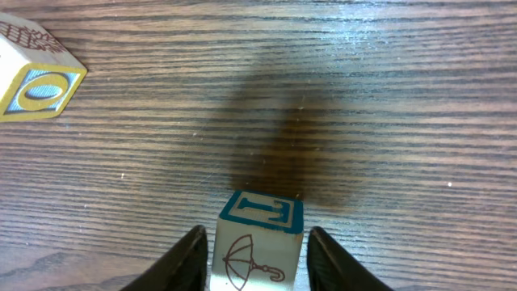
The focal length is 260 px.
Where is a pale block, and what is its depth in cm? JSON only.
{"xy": [259, 234], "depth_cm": 8.3}
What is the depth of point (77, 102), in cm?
12.3
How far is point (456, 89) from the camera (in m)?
0.10
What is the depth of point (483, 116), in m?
0.10
